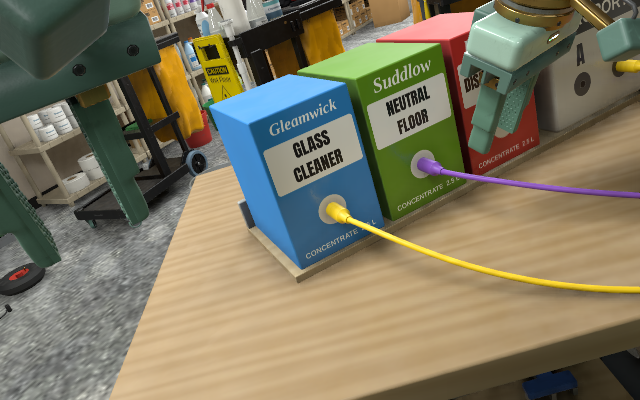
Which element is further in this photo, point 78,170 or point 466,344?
point 78,170

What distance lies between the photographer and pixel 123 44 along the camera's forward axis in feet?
0.631

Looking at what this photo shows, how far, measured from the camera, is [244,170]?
0.589 meters

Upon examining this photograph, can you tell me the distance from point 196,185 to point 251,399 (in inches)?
22.52

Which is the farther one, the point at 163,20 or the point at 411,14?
the point at 411,14

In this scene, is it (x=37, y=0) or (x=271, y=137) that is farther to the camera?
(x=271, y=137)

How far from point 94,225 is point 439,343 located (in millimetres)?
3424

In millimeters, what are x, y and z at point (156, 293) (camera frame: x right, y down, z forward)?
(-196, 112, 619)

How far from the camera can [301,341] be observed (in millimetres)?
463

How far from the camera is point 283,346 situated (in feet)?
1.523

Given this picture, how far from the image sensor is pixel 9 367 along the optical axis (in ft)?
7.280

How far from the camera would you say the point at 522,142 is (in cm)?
64.0

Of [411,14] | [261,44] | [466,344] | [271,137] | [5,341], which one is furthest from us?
[411,14]

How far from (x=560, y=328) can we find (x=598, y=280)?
6.5cm

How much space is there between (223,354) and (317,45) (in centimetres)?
224.1

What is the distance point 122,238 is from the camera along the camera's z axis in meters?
3.159

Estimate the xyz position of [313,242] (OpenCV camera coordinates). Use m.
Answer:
(-0.007, 0.045, 0.548)

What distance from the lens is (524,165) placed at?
0.636m

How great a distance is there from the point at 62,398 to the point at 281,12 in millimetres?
1830

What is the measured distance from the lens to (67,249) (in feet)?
10.709

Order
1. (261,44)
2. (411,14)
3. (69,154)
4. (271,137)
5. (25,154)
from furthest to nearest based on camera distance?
(411,14)
(69,154)
(25,154)
(261,44)
(271,137)

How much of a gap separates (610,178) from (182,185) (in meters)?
3.438

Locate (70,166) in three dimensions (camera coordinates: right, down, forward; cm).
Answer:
(-219.9, -29.5, 454.1)
